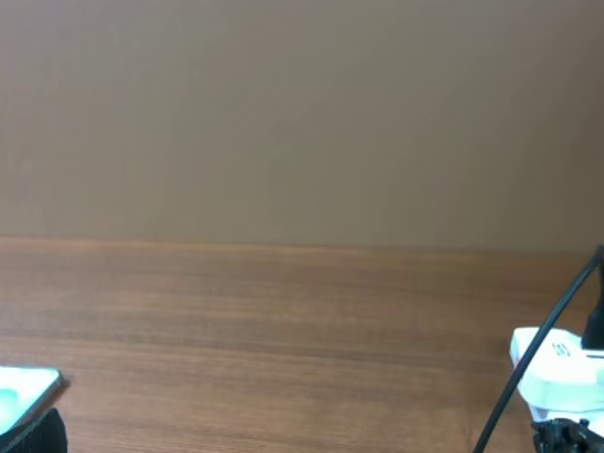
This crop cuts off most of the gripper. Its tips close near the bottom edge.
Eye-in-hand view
Input: How much do the fingers need to go left or right to get in line with the phone seen at x=9, y=391 (cm)?
Output: Left by 23.1 centimetres
Input: Tell me how much farther the gripper must advance to line up with the phone seen at x=9, y=391. (in cm)
Output: 23.2 centimetres
